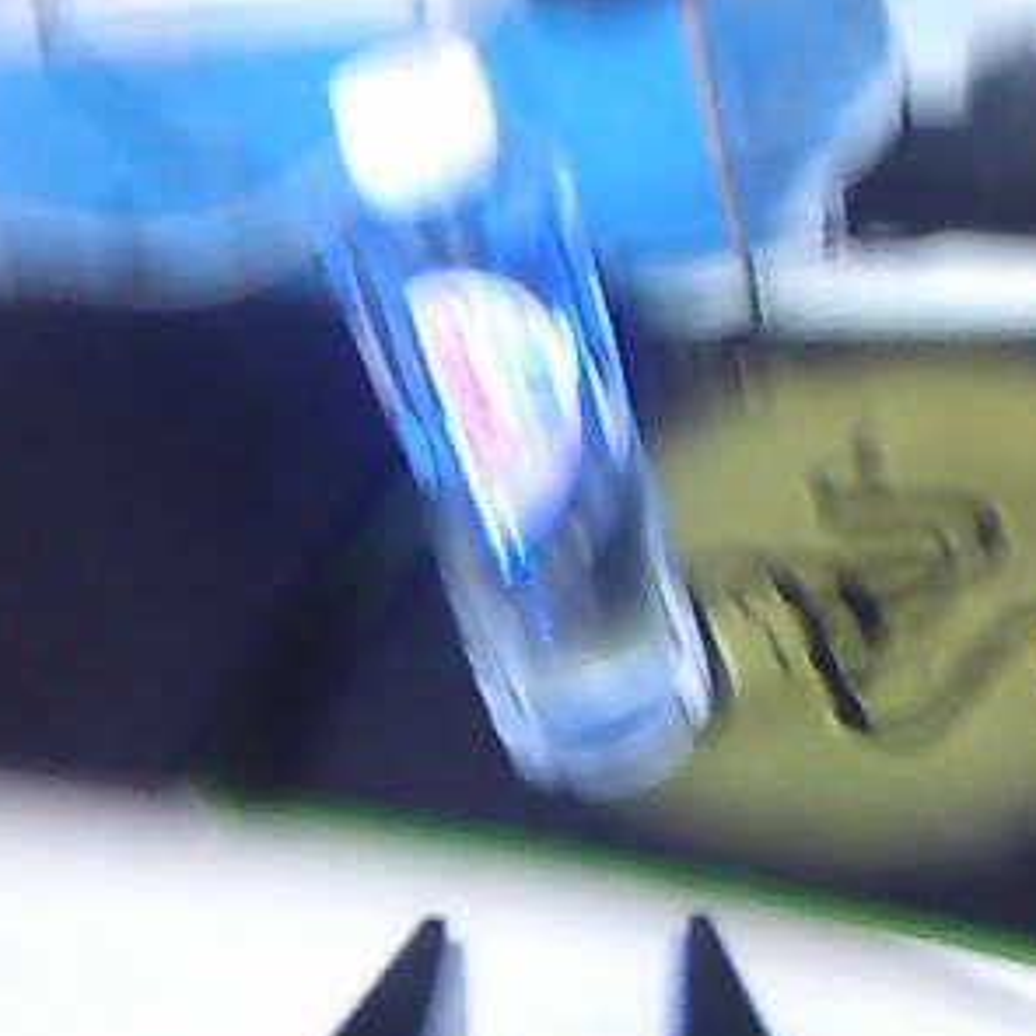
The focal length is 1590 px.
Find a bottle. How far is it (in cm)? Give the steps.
Pixel: (463, 271)
Endpoints: (404, 451), (621, 382)
Apparent size = sqrt((621 - 404)^2 + (451 - 382)^2) = 228 px
Actual size ≈ 5.0 cm
Depth = focal length * actual size / apparent size = 1590 * 5.0 / 228 = 34.9 cm
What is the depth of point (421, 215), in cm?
33.1
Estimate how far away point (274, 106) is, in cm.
64.6
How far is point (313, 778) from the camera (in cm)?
41.7
